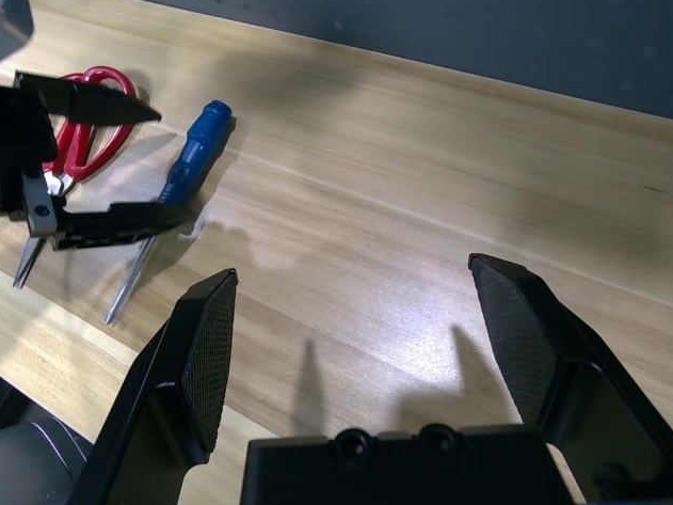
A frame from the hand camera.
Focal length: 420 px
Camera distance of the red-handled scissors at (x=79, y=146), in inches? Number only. 12.3
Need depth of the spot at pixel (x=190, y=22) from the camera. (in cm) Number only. 34.1
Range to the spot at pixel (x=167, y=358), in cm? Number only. 8.6
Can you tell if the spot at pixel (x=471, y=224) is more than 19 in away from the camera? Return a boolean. False
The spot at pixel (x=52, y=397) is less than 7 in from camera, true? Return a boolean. False
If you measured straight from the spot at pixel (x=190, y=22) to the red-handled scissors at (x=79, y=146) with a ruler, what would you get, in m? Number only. 0.135
